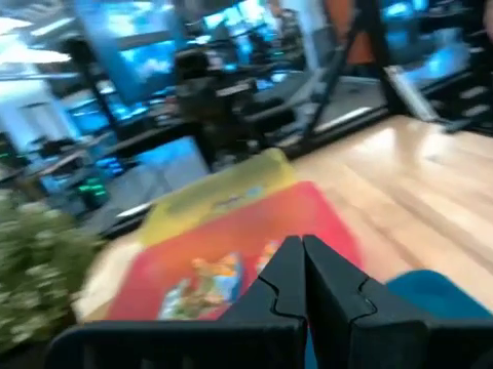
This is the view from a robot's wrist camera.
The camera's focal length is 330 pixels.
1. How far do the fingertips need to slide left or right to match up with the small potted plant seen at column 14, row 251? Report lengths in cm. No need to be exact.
left: 24 cm
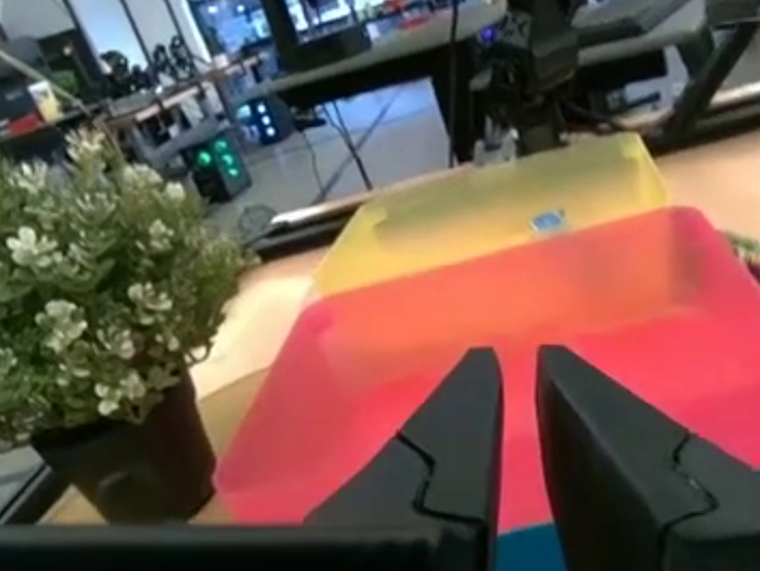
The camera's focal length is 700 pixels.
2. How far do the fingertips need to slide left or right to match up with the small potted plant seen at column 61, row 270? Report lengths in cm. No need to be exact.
left: 19 cm
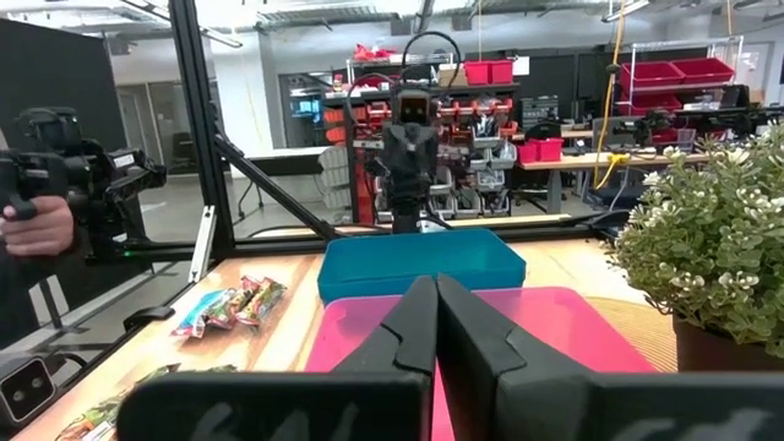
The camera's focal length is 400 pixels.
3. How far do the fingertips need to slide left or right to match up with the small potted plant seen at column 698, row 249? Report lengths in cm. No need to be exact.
right: 20 cm
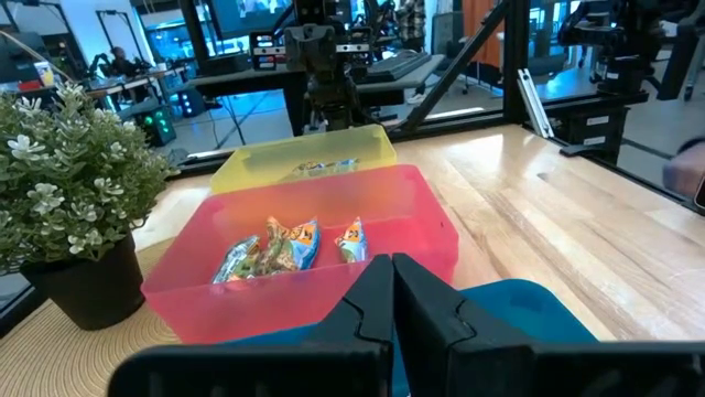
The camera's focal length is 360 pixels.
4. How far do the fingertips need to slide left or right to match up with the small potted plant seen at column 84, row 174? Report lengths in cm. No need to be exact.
left: 24 cm
